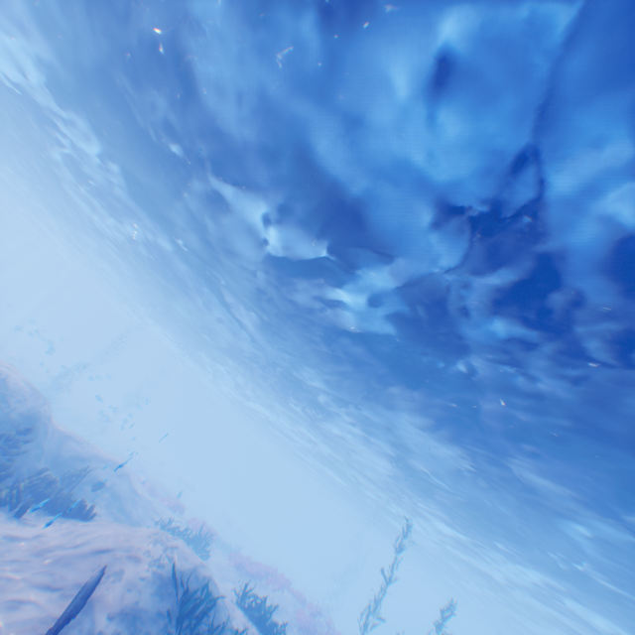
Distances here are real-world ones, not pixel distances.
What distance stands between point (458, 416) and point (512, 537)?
469 inches

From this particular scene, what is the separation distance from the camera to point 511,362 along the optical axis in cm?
950

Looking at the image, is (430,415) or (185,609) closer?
(185,609)

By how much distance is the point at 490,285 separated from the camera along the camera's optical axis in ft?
26.7

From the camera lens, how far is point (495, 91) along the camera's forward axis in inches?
216

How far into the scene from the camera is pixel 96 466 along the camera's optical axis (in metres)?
14.8

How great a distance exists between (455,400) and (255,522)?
82.4 metres

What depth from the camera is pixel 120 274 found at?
35750mm

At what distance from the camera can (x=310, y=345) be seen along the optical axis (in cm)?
1759

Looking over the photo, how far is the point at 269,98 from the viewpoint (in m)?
8.31

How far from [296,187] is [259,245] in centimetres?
424

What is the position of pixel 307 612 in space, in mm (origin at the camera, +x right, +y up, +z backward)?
(-689, -19509, -20984)

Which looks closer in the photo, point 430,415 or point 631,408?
point 631,408

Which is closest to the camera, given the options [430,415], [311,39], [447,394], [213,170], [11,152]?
[311,39]

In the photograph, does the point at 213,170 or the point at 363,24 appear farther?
the point at 213,170

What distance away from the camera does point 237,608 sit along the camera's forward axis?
11.2 metres

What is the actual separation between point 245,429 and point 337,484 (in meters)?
30.0

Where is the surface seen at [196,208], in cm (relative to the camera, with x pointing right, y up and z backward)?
(-559, 504, -1472)

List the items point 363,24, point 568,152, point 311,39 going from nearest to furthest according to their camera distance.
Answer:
point 568,152
point 363,24
point 311,39

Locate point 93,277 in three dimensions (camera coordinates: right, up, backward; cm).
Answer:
(-3532, 634, -5012)

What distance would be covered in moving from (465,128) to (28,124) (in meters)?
27.5

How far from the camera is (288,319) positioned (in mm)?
17016

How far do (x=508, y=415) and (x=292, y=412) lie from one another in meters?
22.7
